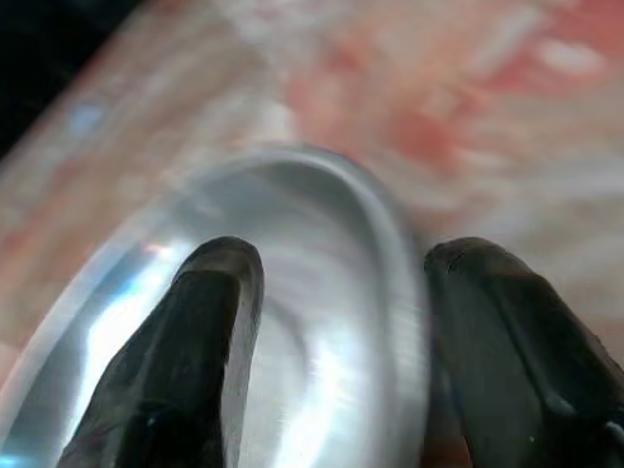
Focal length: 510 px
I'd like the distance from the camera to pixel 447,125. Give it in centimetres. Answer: Approximately 19.2 centimetres.
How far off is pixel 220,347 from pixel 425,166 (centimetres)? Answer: I get 13.8 centimetres.
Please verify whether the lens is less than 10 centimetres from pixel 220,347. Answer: Yes
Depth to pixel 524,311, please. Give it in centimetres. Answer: Approximately 6.9 centimetres.
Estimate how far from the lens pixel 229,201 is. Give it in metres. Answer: 0.204 metres from the camera.
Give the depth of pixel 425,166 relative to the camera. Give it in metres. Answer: It's roughly 0.186 metres from the lens.
